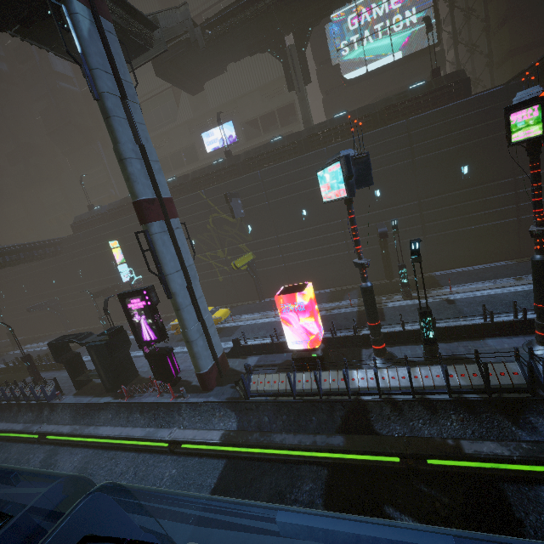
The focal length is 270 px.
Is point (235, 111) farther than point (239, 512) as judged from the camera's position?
Yes

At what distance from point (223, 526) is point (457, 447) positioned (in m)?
7.87

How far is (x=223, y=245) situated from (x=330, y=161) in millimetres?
17915

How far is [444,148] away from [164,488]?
84.8 feet

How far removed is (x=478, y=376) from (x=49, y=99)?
62056 millimetres

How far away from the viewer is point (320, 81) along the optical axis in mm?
30031

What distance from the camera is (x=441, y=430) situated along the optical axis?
9.65m

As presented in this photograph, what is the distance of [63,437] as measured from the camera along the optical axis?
50.9ft

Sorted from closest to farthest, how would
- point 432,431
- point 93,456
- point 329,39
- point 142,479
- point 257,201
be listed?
point 432,431
point 142,479
point 93,456
point 257,201
point 329,39

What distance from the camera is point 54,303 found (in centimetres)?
3691

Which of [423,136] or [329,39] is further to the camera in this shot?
[329,39]

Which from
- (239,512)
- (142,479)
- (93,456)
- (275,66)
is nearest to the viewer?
(239,512)

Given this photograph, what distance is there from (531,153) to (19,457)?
2779cm

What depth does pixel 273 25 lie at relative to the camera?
23391 mm

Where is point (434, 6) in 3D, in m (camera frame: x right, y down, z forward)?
(15.15, -24.72, 25.31)

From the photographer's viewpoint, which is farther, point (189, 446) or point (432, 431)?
point (189, 446)

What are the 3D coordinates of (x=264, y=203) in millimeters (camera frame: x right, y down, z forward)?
(-660, -6254, 24859)

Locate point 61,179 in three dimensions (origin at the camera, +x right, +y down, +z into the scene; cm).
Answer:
(-3925, -1721, 5075)

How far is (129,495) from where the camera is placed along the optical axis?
35.7 feet

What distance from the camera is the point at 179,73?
25562 millimetres

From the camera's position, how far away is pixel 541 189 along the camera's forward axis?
9.51m

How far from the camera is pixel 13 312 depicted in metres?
42.0

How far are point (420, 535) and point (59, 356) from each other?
2287 centimetres
